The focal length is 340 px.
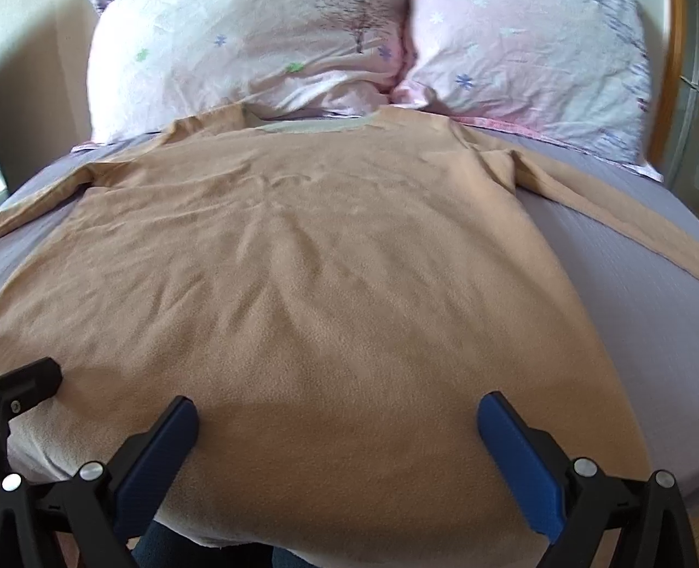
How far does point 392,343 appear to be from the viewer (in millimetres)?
152

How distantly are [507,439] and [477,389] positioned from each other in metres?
0.043

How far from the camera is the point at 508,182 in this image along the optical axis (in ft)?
0.880

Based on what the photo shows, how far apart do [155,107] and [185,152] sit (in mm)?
186

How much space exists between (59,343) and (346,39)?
19.32 inches

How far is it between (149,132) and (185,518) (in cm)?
55.7

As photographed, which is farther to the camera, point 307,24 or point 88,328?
point 307,24

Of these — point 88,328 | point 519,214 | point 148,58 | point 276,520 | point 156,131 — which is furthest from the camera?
point 156,131

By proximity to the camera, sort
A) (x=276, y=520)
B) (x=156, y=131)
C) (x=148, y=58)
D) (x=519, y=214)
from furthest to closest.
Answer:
(x=156, y=131) → (x=148, y=58) → (x=519, y=214) → (x=276, y=520)

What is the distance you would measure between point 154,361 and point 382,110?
1.423 ft

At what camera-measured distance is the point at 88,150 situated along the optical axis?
443 mm

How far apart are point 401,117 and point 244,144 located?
0.703 feet

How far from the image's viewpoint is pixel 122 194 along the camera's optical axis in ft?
0.849

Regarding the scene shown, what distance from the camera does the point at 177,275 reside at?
0.182 meters

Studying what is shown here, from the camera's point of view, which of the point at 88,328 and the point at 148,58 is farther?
the point at 148,58

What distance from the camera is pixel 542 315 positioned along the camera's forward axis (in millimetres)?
164

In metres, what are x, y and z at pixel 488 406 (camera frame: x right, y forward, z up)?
(0.051, 0.109, -0.043)

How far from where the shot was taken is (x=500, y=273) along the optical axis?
7.58 inches

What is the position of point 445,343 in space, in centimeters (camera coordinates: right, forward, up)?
(4.5, 15.2, -2.7)

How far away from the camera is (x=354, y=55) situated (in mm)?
409

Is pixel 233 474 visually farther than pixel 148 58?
No

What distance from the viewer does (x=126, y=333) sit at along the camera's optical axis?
14.8 centimetres

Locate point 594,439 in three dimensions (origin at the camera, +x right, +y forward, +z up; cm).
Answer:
(10.9, 10.7, -6.5)
